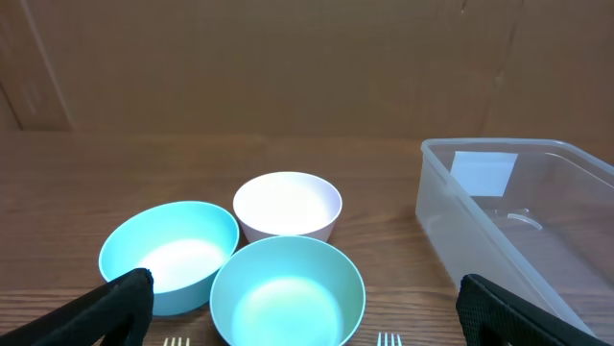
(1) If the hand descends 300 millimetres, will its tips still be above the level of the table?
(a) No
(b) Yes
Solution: (a) No
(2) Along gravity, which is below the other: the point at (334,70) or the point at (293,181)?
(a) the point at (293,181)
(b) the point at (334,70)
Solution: (a) the point at (293,181)
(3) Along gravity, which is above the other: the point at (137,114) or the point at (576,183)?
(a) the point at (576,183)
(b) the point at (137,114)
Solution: (a) the point at (576,183)
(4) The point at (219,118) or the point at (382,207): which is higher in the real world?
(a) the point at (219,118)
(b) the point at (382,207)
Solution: (a) the point at (219,118)
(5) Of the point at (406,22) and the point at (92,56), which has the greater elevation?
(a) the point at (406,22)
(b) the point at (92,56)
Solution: (a) the point at (406,22)
